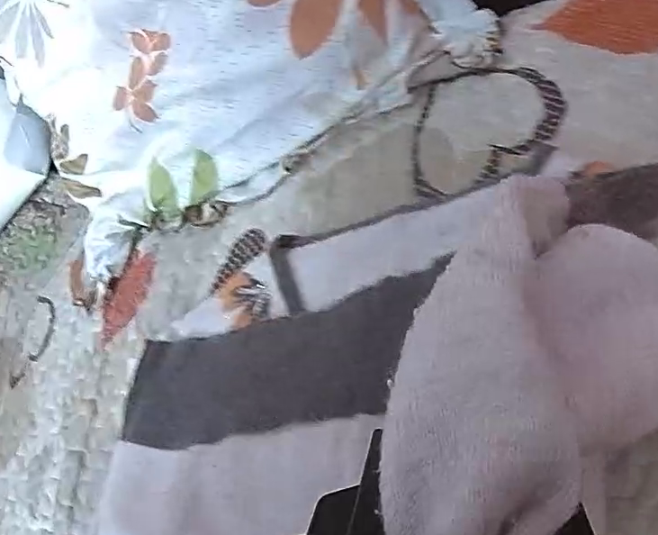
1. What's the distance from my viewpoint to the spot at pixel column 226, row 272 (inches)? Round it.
Approximately 16 inches.
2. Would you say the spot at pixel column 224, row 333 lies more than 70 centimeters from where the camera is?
Nope.
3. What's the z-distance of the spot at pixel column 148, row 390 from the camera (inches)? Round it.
Approximately 14 inches.
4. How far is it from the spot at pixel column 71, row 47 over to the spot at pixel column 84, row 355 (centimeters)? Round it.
Approximately 28 centimeters.
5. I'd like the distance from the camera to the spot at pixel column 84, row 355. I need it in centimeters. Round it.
Approximately 49 centimeters.
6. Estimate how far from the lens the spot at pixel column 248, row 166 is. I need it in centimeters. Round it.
Approximately 42 centimeters.
